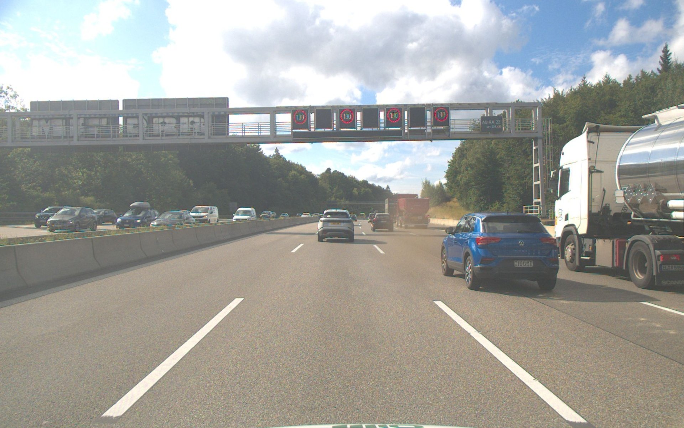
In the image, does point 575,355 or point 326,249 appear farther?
point 326,249

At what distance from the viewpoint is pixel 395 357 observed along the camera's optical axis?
618cm

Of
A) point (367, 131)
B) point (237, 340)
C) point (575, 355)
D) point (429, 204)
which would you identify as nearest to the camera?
point (575, 355)

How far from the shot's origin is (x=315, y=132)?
46.8m

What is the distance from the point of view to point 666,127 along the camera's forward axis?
12461 millimetres

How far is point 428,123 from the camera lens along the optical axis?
47070mm

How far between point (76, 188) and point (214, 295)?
233 ft

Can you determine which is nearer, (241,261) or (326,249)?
(241,261)

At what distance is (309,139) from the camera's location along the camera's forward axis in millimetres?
46817

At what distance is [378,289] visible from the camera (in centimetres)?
1168

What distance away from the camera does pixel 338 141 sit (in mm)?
48552

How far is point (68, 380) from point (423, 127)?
43.3m

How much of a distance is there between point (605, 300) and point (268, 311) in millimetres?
5908

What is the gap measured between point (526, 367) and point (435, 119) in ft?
138

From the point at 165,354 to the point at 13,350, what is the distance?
5.57 feet

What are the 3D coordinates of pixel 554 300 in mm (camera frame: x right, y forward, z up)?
(3717, 10329, -1531)

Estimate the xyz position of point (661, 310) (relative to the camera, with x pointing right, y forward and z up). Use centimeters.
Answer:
(505, 927, -154)

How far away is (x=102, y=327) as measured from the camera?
7.64m

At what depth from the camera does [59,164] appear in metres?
72.7

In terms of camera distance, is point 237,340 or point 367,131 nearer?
point 237,340

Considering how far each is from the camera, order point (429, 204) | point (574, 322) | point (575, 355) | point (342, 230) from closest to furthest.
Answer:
point (575, 355) < point (574, 322) < point (342, 230) < point (429, 204)

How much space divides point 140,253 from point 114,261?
87.5 inches

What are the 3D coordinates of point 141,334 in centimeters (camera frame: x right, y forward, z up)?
(-257, 720, -147)
